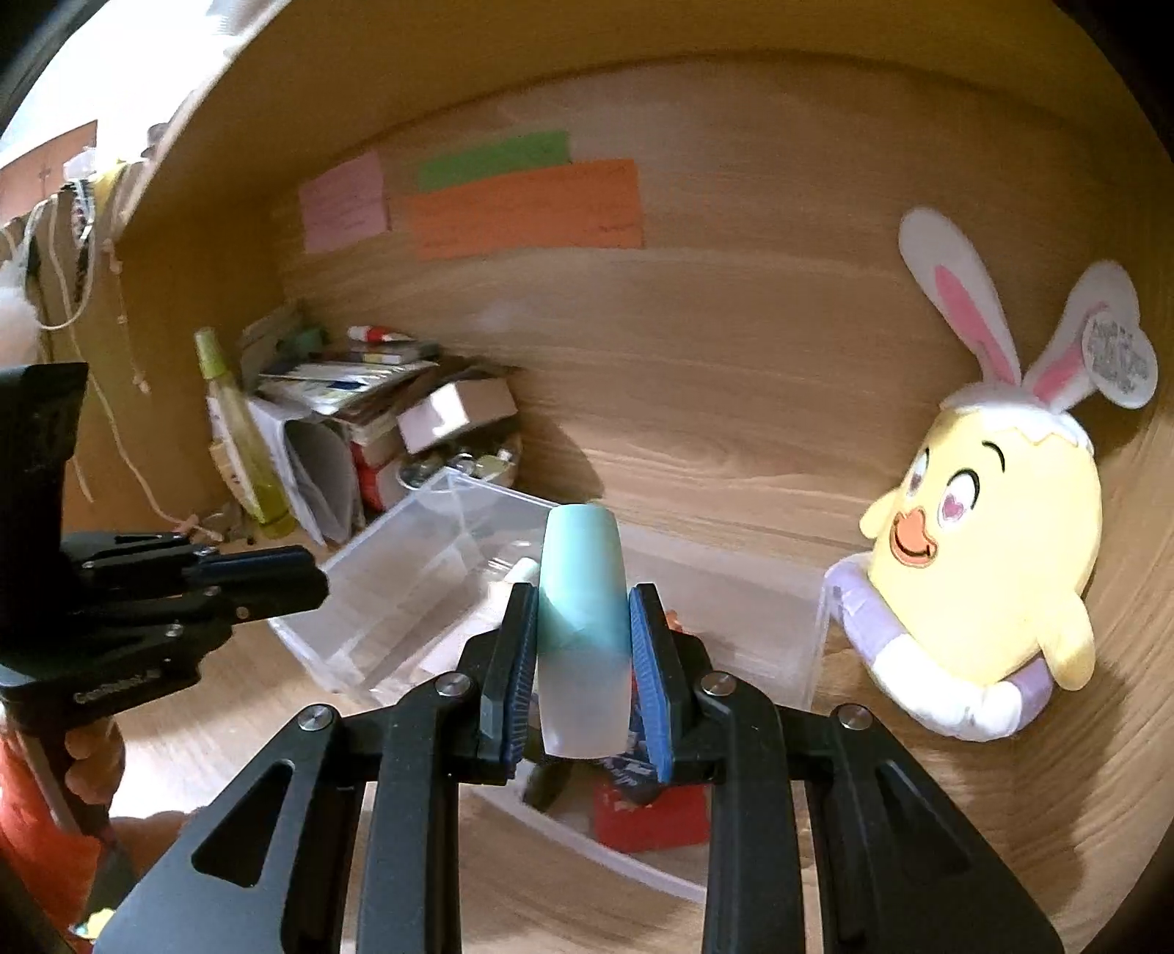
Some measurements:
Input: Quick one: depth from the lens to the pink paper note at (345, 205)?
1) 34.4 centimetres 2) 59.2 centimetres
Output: 1
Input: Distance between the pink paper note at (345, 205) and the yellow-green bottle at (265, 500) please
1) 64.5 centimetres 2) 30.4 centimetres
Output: 2
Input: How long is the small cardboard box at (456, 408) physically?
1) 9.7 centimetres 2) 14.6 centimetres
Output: 1
